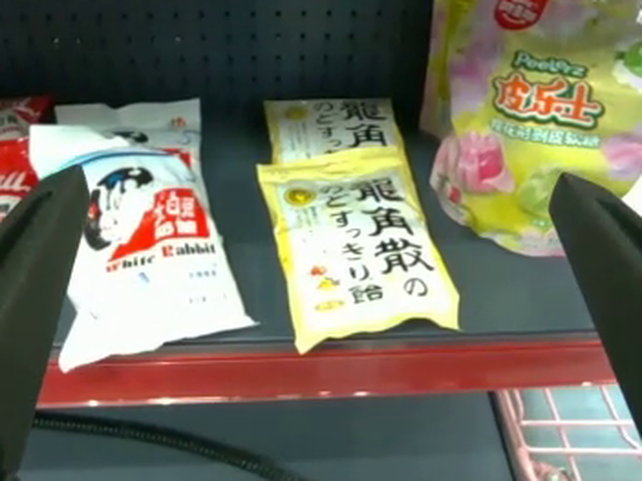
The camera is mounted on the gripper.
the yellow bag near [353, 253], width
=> 4.5 in
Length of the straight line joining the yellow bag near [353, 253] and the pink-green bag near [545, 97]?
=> 6.8 in
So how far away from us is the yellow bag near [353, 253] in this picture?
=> 17.6 in
